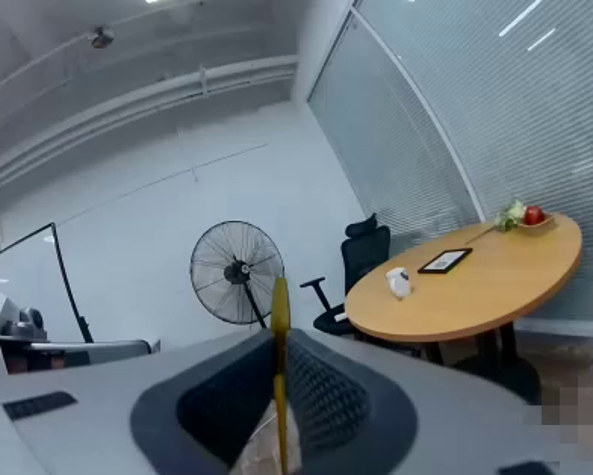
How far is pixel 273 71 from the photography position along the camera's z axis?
6.204 ft

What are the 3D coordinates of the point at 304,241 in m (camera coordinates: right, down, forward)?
(0.077, 0.036, 2.095)

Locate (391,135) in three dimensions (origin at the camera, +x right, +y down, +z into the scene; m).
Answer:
(0.668, -0.700, 1.450)

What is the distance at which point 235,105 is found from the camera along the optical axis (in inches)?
84.84

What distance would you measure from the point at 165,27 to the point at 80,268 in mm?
2457

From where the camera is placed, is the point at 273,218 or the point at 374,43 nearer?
the point at 374,43

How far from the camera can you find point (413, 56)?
3.285 ft

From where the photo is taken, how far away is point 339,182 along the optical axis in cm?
211.3

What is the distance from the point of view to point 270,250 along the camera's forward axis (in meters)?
1.661

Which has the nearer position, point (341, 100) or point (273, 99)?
point (341, 100)

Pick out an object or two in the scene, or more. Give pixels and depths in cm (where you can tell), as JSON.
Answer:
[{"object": "spoon", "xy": [279, 330]}, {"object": "cup", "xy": [401, 282], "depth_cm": 77.0}]

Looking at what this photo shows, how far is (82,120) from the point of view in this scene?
1292mm

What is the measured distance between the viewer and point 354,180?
2021 mm

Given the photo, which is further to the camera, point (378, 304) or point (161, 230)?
point (161, 230)

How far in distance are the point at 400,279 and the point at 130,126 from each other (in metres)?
2.703

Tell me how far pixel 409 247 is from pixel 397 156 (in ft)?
2.401

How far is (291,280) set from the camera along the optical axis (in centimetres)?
204.1

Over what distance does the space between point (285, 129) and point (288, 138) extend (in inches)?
4.58
